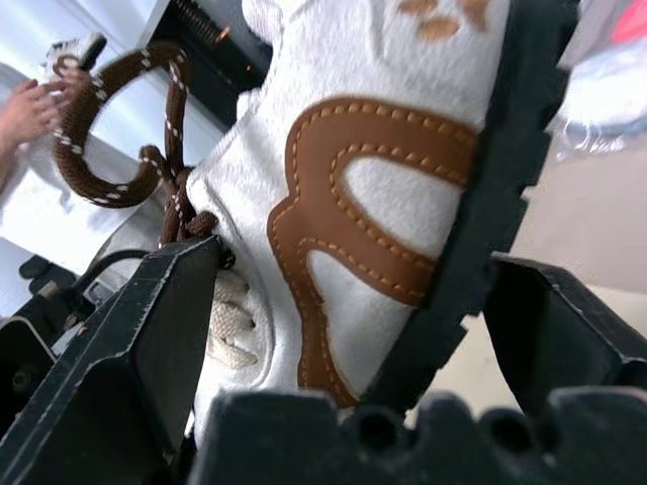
[request] I need to know which is nearer the camera, point 254,347 or point 154,262.
[reply] point 154,262
[request] Need depth of point 350,352 from the camera.
[reply] 9.1 centimeters
[request] If you measured from the camera, would point 540,161 or point 257,305 be closer?
[reply] point 540,161
[request] What's the camera's distance to point 283,78?
[reply] 9.0 centimeters
[request] What's the spatial distance between point 257,305 and point 350,352?
[reply] 2.8 centimeters
[request] What's the depth to point 112,323?
[reply] 6.2 centimeters
